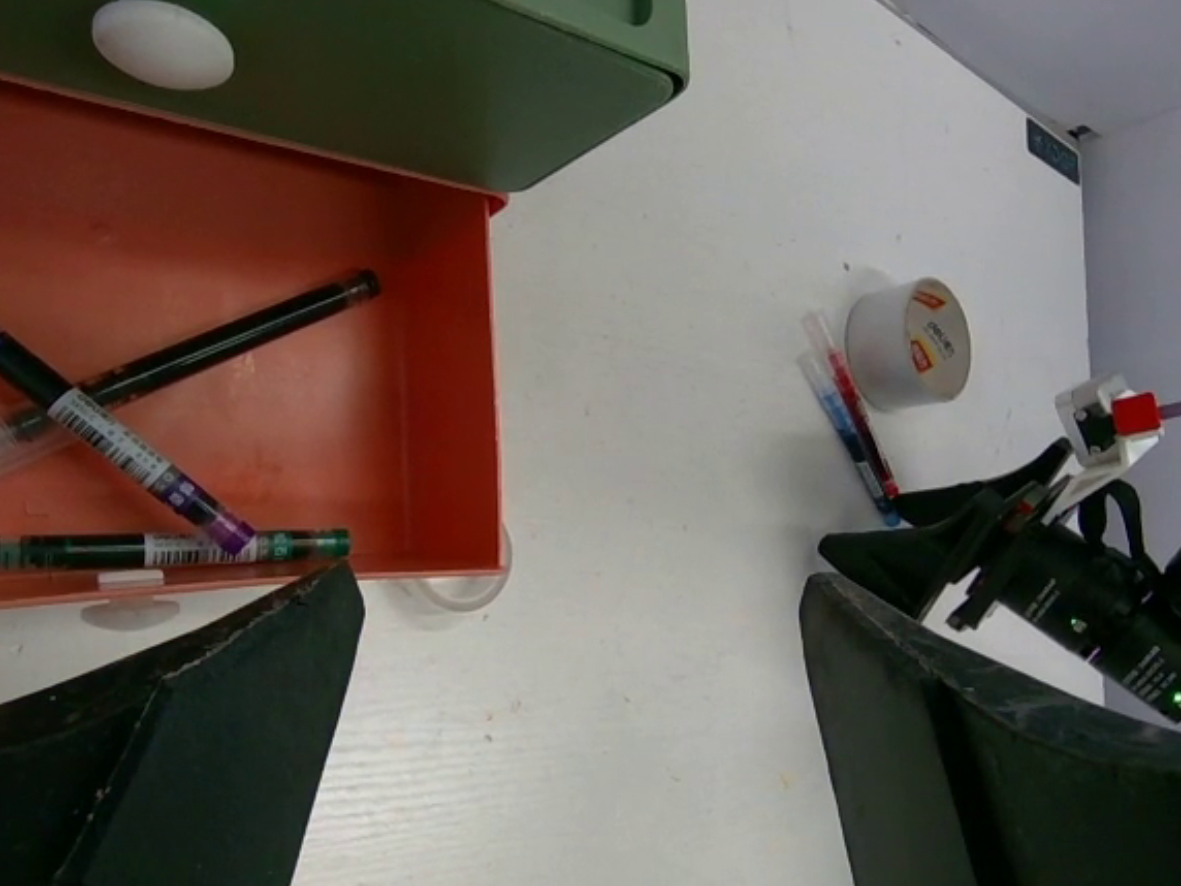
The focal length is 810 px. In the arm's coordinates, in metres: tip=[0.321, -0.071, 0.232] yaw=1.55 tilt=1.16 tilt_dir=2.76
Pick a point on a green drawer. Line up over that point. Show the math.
Green drawer: at (486, 91)
Going straight down, the gripper lands at: (400, 595)
Error right in the image ~ -0.014 m, ignoring height (the point only appears right of the landing spot because of the viewpoint)
Error up in the image ~ 0.102 m
Image right, in the arm's axes = (cos(yaw), sin(yaw)) = (cos(1.55), sin(1.55)) = (0.021, 1.000)
Image up, in the arm's axes = (-sin(yaw), cos(yaw)) = (-1.000, 0.021)
Move = error right * image right + error up * image up = -0.014 * (0.021, 1.000) + 0.102 * (-1.000, 0.021) = (-0.102, -0.012) m
Target = tip + move = (0.321, -0.071) + (-0.102, -0.012) = (0.219, -0.083) m
Length of the move = sqrt((-0.102)**2 + (-0.012)**2) = 0.103 m
Lined up before the move (within 0.02 m)? 0.103 >= 0.02, so no
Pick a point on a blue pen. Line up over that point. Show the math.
Blue pen: at (812, 366)
Going straight down, the gripper lands at: (400, 595)
Error right in the image ~ 0.333 m
Error up in the image ~ 0.155 m
Image right, in the arm's axes = (cos(yaw), sin(yaw)) = (cos(1.55), sin(1.55)) = (0.021, 1.000)
Image up, in the arm's axes = (-sin(yaw), cos(yaw)) = (-1.000, 0.021)
Move = error right * image right + error up * image up = 0.333 * (0.021, 1.000) + 0.155 * (-1.000, 0.021) = (-0.148, 0.336) m
Target = tip + move = (0.321, -0.071) + (-0.148, 0.336) = (0.173, 0.265) m
Length of the move = sqrt((-0.148)**2 + 0.336**2) = 0.367 m
Lined up before the move (within 0.02 m)? 0.367 >= 0.02, so no
